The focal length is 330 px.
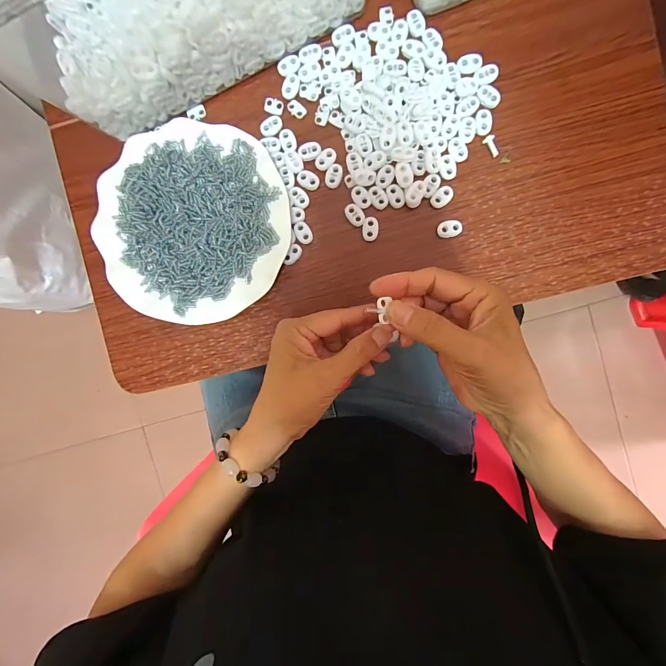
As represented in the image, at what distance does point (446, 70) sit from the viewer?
1.013 feet

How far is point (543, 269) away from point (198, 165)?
34.4cm

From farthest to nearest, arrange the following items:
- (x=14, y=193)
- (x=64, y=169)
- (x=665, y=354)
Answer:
(x=665, y=354)
(x=14, y=193)
(x=64, y=169)

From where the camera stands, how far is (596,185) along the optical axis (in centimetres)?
31.4

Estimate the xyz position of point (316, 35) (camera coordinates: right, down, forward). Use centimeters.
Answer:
(-1.5, -28.2, 31.4)

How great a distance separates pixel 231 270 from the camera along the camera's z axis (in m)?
0.322

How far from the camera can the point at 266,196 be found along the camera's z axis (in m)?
0.314

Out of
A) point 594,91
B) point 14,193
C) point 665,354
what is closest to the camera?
point 594,91

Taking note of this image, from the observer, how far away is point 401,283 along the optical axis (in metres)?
0.235

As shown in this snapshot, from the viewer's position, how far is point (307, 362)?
0.244 metres

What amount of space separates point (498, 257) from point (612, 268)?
0.356 ft

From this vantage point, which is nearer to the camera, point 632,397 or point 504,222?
point 504,222

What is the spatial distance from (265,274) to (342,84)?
0.632ft

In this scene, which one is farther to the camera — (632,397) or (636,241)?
(632,397)

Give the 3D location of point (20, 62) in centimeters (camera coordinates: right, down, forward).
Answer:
(-30.9, -26.8, 32.9)

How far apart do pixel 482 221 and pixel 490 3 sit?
0.644 ft

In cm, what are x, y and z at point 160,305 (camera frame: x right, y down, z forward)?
(-16.7, -2.6, 32.0)

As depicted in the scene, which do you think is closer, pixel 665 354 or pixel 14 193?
pixel 14 193

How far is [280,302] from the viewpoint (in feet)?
1.118

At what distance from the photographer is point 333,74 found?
0.316 m

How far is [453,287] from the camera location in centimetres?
23.2

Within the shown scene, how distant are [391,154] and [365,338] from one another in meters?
0.185

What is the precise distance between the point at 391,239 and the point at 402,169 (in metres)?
0.064
